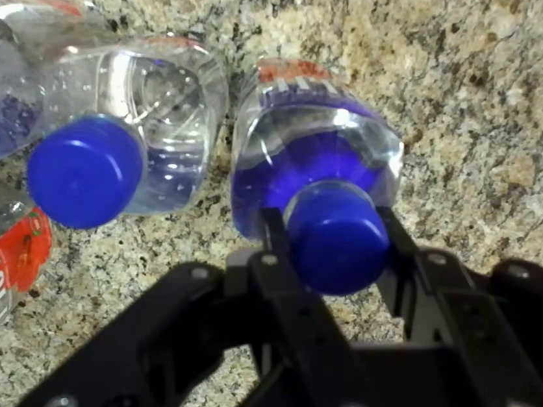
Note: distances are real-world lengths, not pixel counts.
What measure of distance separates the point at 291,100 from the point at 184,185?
51mm

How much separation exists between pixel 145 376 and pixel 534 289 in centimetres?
9.0

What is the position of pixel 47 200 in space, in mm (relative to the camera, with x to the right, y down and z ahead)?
(-63, -1, 130)

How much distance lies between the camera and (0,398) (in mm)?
391

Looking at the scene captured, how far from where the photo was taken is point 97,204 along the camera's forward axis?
132mm

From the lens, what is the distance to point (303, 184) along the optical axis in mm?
164

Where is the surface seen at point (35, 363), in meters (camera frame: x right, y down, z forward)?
(-0.192, 0.130, 0.378)

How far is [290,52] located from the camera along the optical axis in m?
0.292

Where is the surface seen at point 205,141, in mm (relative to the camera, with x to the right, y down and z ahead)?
(-26, -25, 185)

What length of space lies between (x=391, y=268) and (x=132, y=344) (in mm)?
81

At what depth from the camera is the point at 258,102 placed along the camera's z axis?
0.613 ft

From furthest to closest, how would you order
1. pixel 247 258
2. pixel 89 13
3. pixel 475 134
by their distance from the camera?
pixel 475 134
pixel 89 13
pixel 247 258

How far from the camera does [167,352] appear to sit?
0.099 metres

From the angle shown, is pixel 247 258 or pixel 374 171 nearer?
pixel 247 258

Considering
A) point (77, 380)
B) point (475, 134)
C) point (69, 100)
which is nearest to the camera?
point (77, 380)

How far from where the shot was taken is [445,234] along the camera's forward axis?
0.340 metres

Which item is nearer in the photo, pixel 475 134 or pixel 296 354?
pixel 296 354

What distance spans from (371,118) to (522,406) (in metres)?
0.117

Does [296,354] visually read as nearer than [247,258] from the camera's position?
Yes

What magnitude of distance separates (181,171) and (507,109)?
0.753 ft

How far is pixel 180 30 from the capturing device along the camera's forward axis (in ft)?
0.938

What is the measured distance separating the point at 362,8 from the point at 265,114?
0.491 ft

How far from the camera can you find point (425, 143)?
31.5 cm
